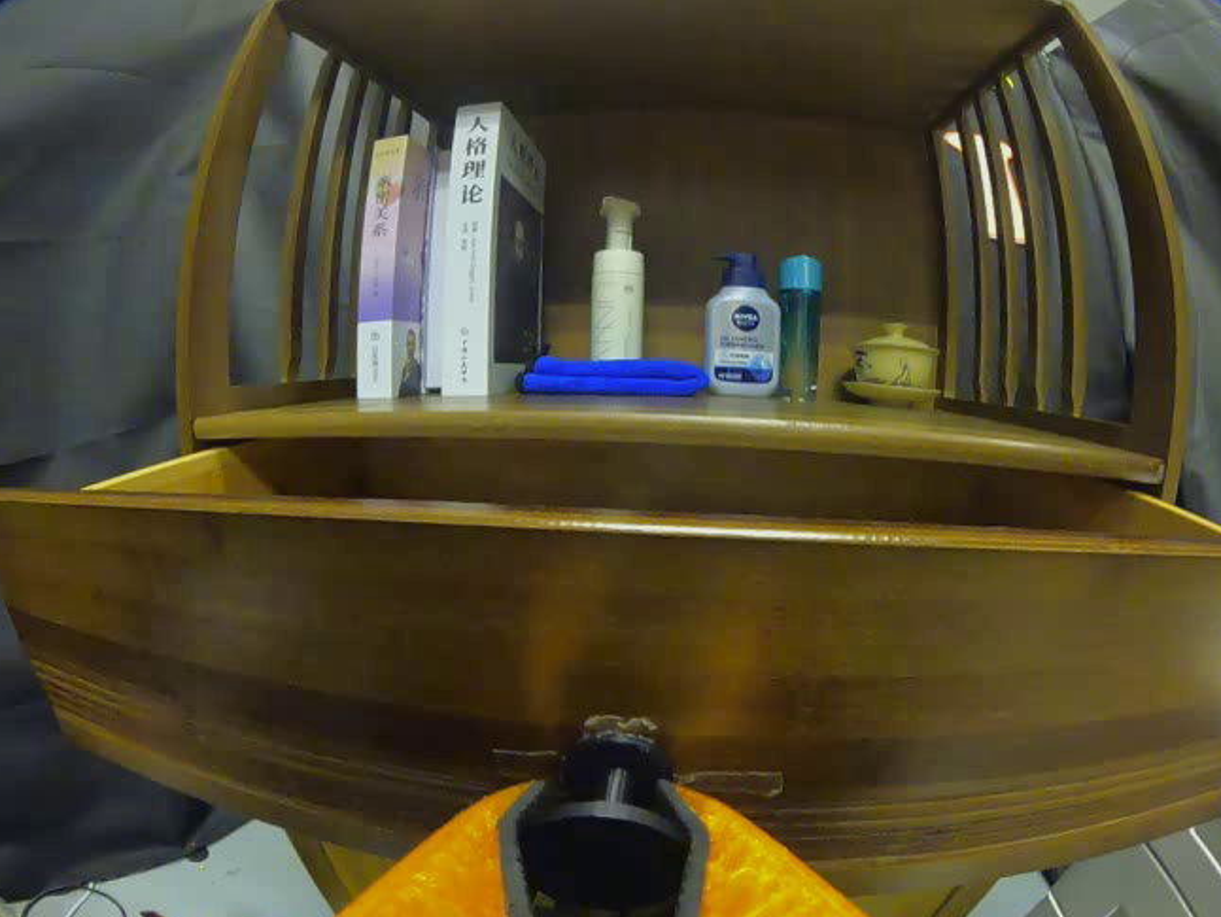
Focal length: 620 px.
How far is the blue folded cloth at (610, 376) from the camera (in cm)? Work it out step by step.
Real span ≈ 13.6 cm
Opposite edges: (522, 375), (709, 379)
Span in the image = √((709 - 522)² + (379 - 375)²) = 187 px
Distance from the camera = focal length × real span / span in the image = 620 × 13.6 / 187 = 45.1 cm
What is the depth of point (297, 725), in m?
0.163
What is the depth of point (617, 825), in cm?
11.2
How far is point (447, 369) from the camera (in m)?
0.401
